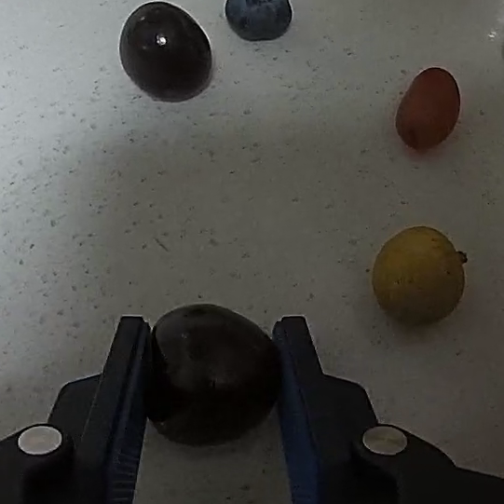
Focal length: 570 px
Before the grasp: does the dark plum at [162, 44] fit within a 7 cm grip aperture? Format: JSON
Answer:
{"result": true}
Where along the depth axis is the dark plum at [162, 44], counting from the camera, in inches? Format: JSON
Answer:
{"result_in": 6.2}
